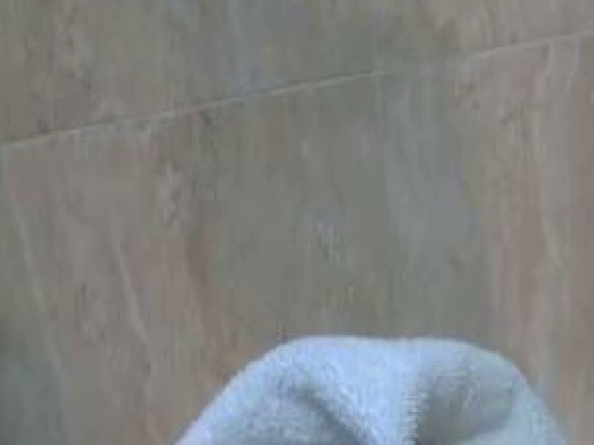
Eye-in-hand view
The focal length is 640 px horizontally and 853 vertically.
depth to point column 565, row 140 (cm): 34.5
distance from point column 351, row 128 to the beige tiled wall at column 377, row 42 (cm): 3.8
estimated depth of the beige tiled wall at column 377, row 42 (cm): 33.9
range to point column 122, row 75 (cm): 35.3
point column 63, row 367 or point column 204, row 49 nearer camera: point column 204, row 49
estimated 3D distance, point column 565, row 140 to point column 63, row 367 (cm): 31.6
